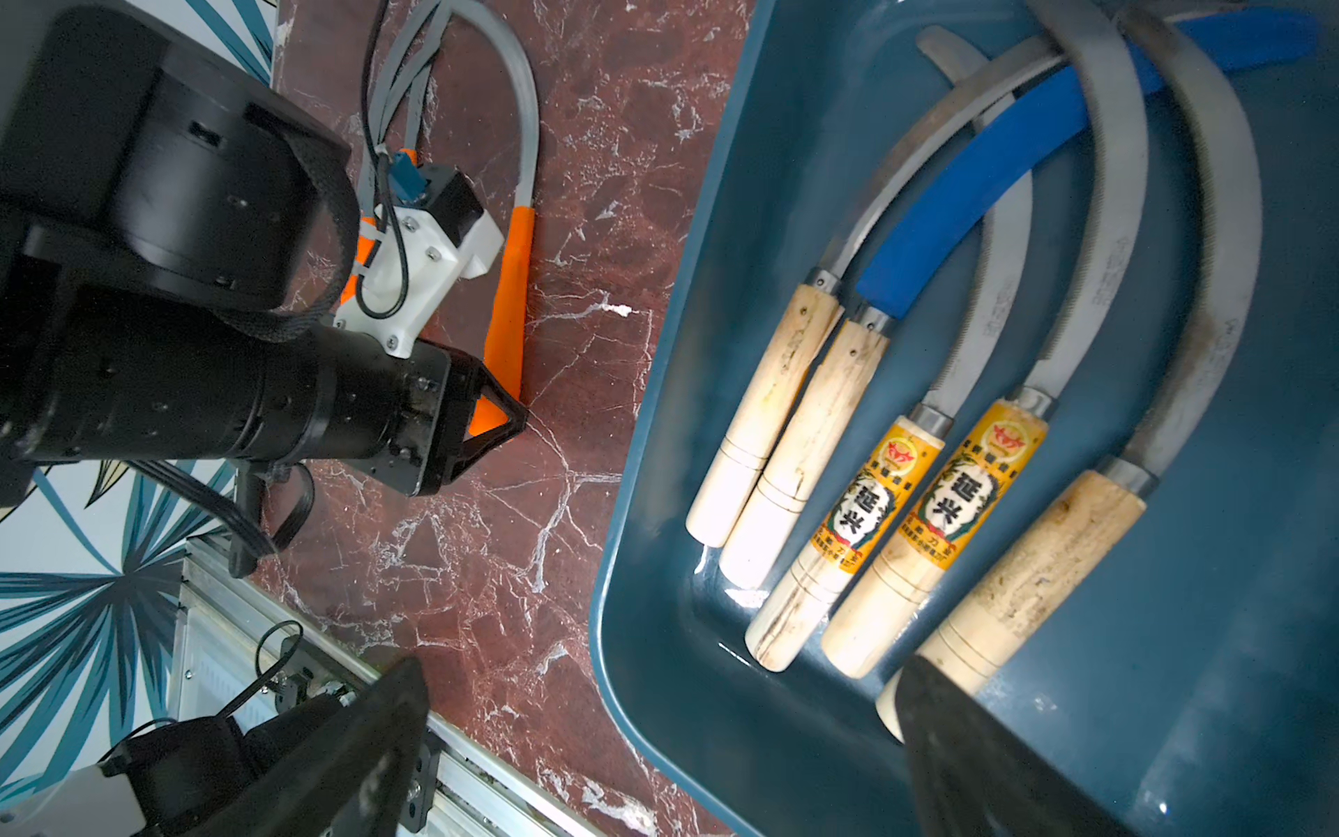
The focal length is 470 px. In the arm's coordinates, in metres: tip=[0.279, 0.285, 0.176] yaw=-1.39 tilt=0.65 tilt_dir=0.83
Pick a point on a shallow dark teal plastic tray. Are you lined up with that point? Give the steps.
Shallow dark teal plastic tray: at (1174, 684)
Spot straight below the gripper: (784, 540)
Gap right in the picture ≈ 0.142 m
Gap up in the picture ≈ -0.041 m
Picture right, in the arm's axes = (cos(yaw), sin(yaw)) = (cos(-1.39), sin(-1.39)) = (0.180, -0.984)
Picture up, in the arm's axes = (-sin(yaw), cos(yaw)) = (0.984, 0.180)
Move = gap right × picture right + gap up × picture up = 0.142 × (0.180, -0.984) + (-0.041) × (0.984, 0.180) = (-0.015, -0.147) m
Goal = tip + move = (0.279, 0.285) + (-0.015, -0.147) = (0.264, 0.138) m
Distance to move = √((-0.015)² + (-0.147)²) = 0.148 m
Lined up (within 0.02 m)? 0.148 ≥ 0.02, so no
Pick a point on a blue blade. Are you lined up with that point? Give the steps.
Blue blade: at (1020, 137)
Spot straight below the gripper: (784, 540)
Gap right in the picture ≈ 0.094 m
Gap up in the picture ≈ 0.158 m
Picture right, in the arm's axes = (cos(yaw), sin(yaw)) = (cos(-1.39), sin(-1.39)) = (0.180, -0.984)
Picture up, in the arm's axes = (-sin(yaw), cos(yaw)) = (0.984, 0.180)
Move = gap right × picture right + gap up × picture up = 0.094 × (0.180, -0.984) + 0.158 × (0.984, 0.180) = (0.172, -0.064) m
Goal = tip + move = (0.279, 0.285) + (0.172, -0.064) = (0.451, 0.221) m
Distance to move = √(0.172² + (-0.064)²) = 0.184 m
Lined up (within 0.02 m)? 0.184 ≥ 0.02, so no
